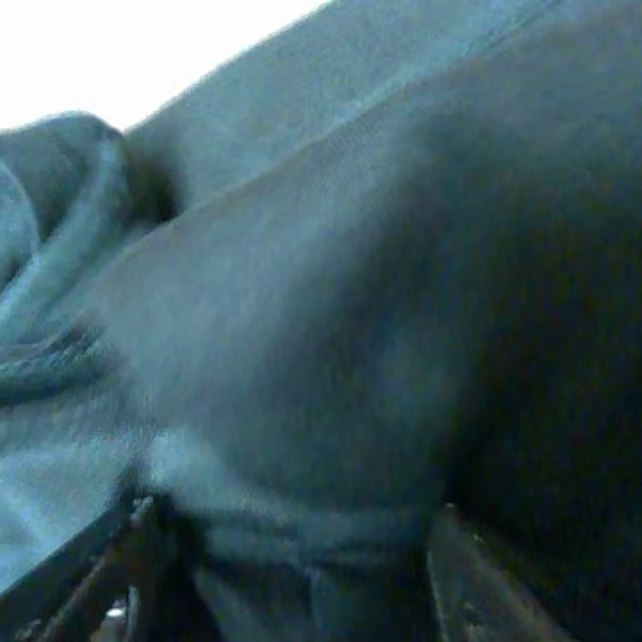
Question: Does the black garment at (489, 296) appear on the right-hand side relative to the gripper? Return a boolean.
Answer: true

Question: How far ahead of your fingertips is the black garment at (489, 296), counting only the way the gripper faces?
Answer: 0.3 in more.

